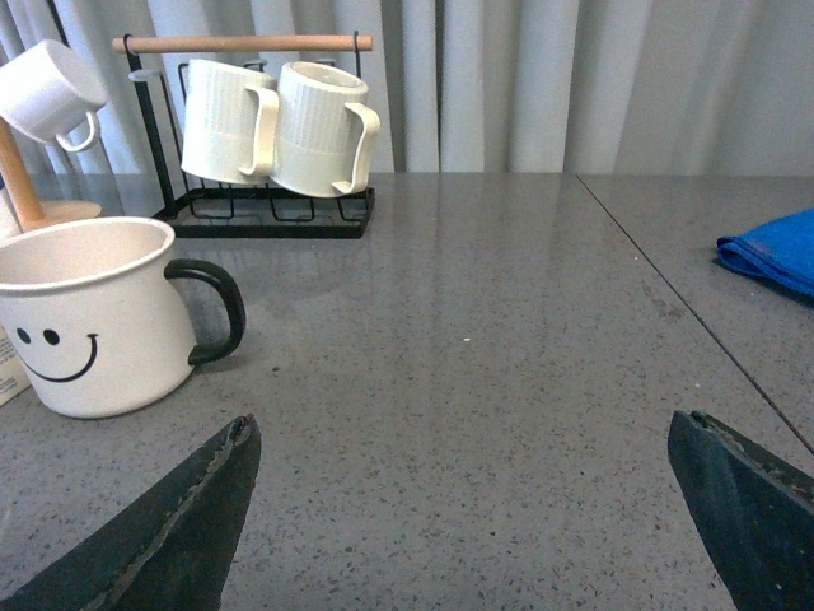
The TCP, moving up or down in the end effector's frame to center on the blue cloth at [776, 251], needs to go 3.7 inches down.
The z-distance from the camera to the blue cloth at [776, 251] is 16.2 inches.
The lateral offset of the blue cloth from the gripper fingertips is 11.6 inches right.
